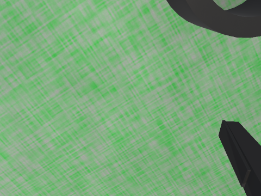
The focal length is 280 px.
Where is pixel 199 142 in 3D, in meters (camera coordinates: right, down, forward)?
(0.066, 0.042, 0.268)

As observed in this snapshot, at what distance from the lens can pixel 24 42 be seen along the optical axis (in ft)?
0.691

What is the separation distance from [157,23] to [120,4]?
0.033 meters

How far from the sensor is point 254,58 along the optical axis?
24.5 centimetres

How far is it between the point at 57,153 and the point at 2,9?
5.02 inches

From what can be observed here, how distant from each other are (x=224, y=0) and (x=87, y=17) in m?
0.108

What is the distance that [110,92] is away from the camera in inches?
9.30

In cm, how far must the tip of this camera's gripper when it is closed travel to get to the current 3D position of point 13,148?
17.3

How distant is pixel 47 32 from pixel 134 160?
13.9 cm

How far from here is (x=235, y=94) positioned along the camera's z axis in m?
0.255

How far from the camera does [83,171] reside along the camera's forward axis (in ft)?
0.856

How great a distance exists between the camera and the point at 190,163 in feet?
0.905

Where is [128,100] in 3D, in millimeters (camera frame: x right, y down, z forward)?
(-2, 2, 242)

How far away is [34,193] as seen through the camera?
26.2cm

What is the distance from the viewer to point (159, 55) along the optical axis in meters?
0.231

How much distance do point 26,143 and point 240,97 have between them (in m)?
0.195

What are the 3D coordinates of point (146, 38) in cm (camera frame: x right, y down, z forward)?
(1.3, -4.8, 22.4)

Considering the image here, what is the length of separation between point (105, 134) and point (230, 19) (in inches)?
5.43

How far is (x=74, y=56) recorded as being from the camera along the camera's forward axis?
221 millimetres
